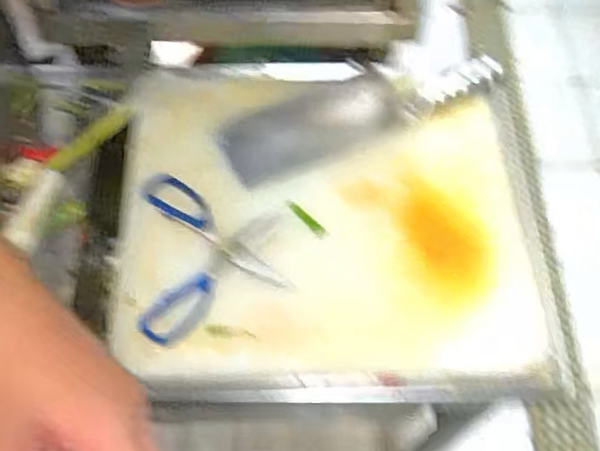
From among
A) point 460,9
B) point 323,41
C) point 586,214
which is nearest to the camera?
point 323,41

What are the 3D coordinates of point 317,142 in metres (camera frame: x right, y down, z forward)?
(0.018, -0.088, 0.673)

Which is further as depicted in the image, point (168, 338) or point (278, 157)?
point (278, 157)

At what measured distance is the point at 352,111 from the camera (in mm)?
690

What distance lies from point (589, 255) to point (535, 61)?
601mm

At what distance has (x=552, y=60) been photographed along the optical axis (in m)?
1.823

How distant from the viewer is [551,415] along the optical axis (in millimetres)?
1305

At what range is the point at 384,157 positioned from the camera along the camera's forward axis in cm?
66.5

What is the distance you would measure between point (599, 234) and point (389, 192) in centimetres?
113.2

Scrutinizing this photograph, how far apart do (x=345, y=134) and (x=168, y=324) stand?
276 millimetres

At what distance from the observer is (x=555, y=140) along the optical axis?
5.485 ft

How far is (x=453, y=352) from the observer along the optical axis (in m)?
0.575

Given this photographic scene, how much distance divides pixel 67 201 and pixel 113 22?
0.651 feet

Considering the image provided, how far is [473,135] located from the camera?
0.664 metres

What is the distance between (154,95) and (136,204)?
0.150 m

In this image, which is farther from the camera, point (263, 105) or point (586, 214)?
point (586, 214)

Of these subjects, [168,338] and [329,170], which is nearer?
[168,338]

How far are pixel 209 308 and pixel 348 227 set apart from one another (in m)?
0.162

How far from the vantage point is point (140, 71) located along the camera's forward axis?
0.730 meters

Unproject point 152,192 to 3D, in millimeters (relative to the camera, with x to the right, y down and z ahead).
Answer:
(-149, -33, 633)

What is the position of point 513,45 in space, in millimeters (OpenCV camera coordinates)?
(629, -529, 1879)

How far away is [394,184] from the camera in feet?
2.142

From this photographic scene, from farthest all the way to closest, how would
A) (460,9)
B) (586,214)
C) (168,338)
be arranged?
(460,9)
(586,214)
(168,338)
